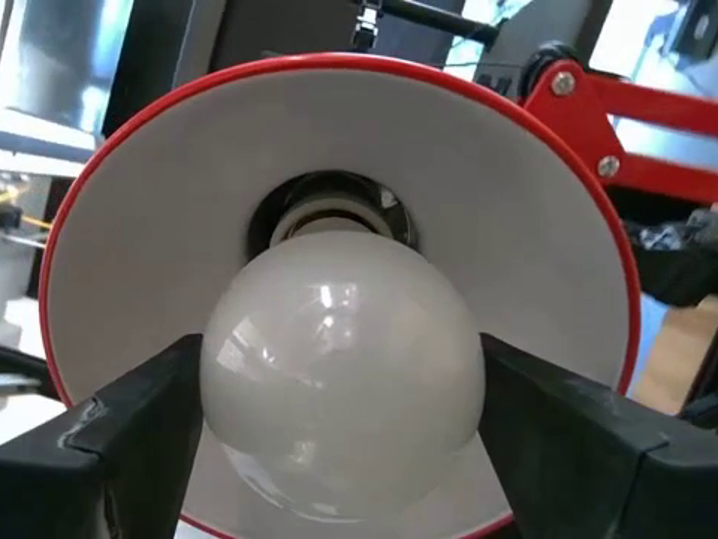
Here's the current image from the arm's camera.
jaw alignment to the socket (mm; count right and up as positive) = (-1, 25)
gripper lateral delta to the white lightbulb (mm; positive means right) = -3
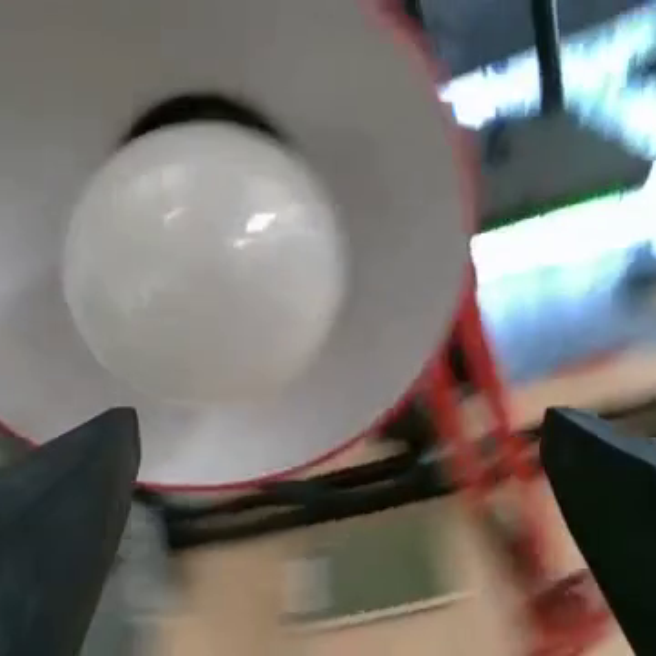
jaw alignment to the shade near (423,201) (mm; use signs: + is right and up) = (27, 31)
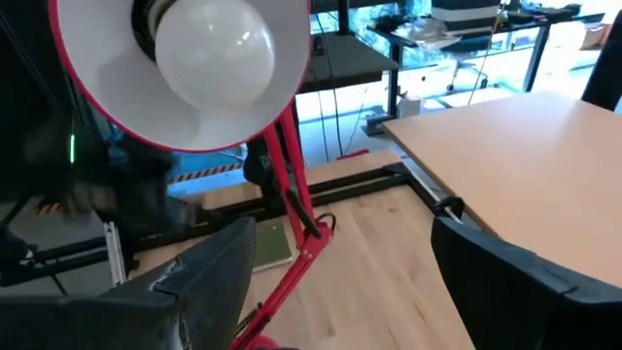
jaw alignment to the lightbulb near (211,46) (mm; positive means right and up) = (-66, 62)
